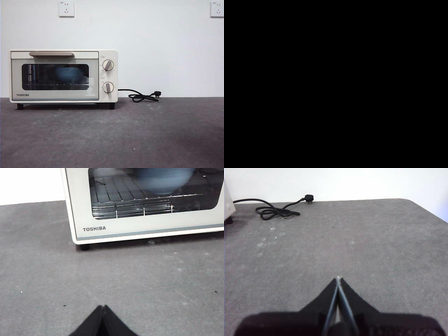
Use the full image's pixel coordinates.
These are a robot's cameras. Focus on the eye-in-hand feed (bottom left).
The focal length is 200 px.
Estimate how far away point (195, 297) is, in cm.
28.4
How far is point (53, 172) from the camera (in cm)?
65.3
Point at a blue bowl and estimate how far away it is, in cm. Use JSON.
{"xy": [163, 177], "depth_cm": 32.7}
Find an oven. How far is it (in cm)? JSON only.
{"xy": [152, 200], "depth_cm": 34.8}
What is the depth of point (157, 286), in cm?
30.9
